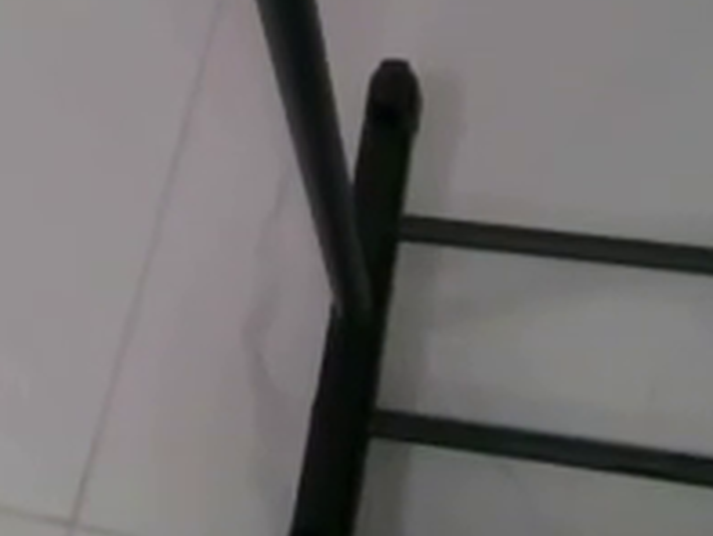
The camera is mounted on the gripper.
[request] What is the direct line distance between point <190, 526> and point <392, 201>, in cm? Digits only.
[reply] 26.3
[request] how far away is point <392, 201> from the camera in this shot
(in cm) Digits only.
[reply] 84.0
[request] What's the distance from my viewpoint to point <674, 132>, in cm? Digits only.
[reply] 87.8
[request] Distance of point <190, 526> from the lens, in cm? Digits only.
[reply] 77.5
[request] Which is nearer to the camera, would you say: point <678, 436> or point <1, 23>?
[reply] point <678, 436>
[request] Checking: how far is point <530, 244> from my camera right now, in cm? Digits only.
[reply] 84.1
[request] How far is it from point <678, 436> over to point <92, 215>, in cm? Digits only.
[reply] 43.5
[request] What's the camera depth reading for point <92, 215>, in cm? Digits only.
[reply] 87.4
